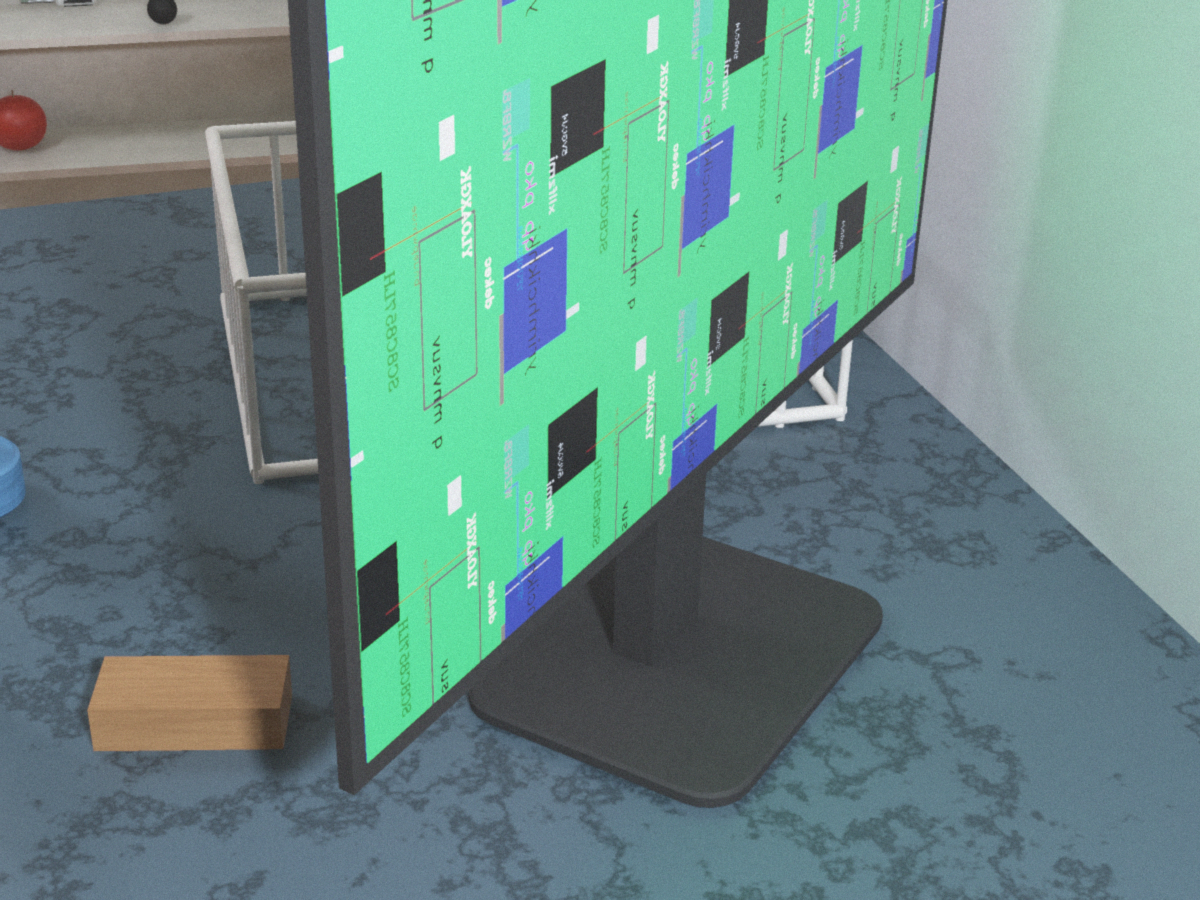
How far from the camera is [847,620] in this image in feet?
3.460

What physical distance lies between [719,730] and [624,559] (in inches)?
4.16

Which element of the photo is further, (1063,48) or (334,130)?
(1063,48)

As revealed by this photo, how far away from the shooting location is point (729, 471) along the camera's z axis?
1.220 metres

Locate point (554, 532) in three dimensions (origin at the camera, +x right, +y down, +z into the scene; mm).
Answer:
(-21, 38, 837)

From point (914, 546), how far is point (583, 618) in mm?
232

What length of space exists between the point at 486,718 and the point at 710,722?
121mm

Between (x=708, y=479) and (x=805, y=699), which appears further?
(x=708, y=479)

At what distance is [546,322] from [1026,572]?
468mm

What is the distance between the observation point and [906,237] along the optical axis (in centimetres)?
115.8

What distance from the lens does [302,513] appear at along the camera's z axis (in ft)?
3.811

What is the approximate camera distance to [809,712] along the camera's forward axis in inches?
38.82

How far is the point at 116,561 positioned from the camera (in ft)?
3.638

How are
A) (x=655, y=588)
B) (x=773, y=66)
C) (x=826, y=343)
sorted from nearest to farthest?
(x=773, y=66) → (x=655, y=588) → (x=826, y=343)

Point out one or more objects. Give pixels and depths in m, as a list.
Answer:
- monitor (589, 354): 0.819 m

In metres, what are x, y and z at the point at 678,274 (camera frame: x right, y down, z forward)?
(0.038, -0.085, 0.877)

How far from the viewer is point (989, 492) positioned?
120.3cm

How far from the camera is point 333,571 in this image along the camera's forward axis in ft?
2.271
